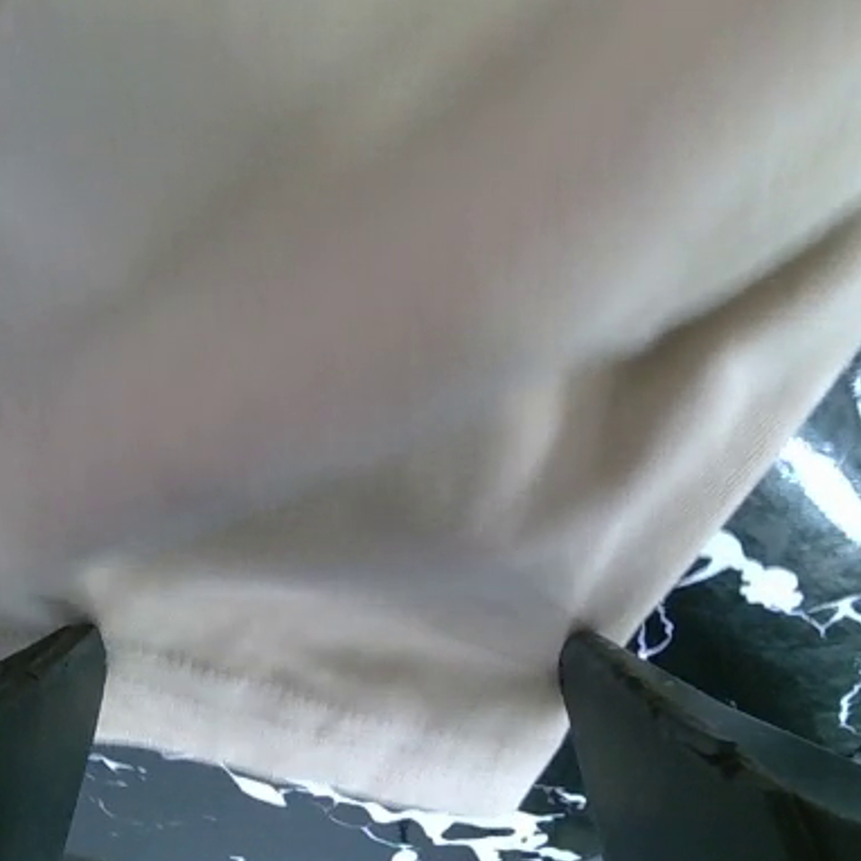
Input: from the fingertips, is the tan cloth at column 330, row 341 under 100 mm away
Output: Yes.
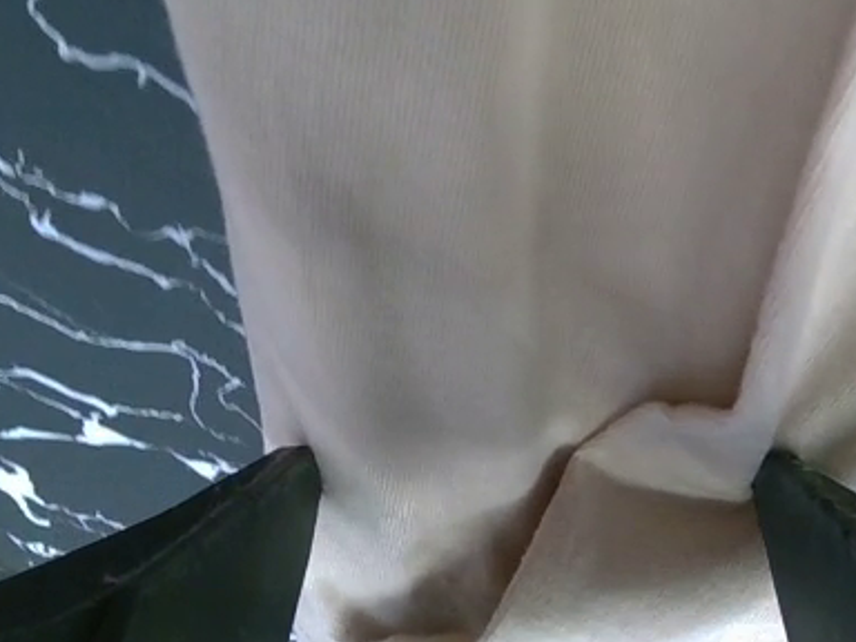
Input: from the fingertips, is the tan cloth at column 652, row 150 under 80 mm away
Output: Yes.
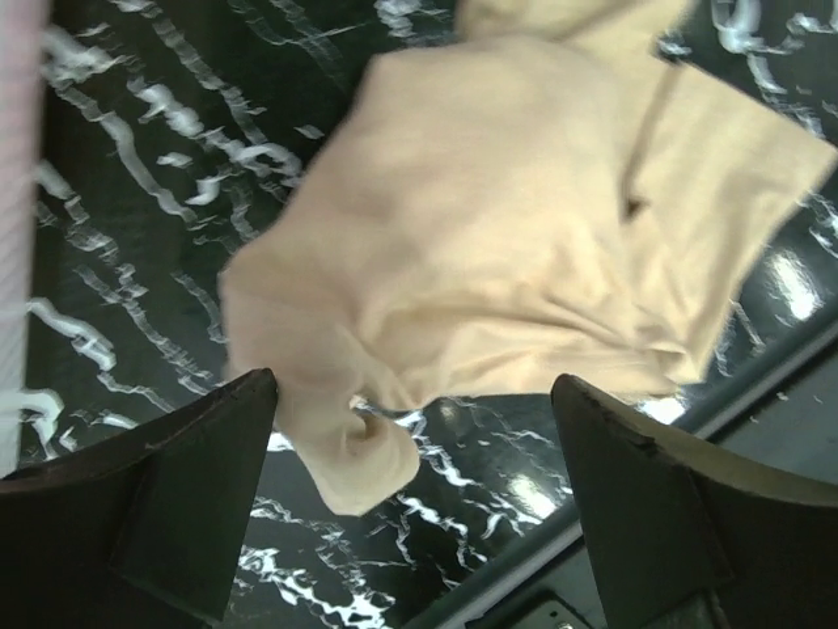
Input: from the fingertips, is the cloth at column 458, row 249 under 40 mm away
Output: No.
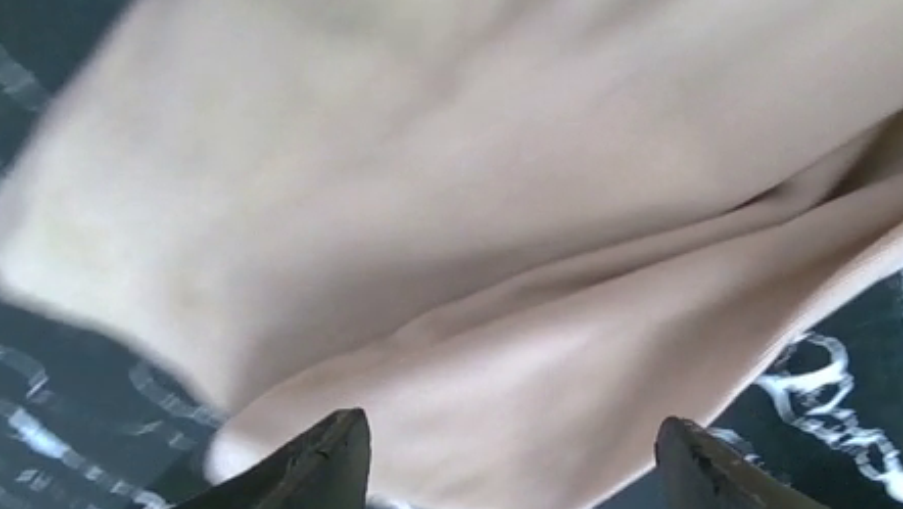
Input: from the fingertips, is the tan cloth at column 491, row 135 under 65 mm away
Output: No.
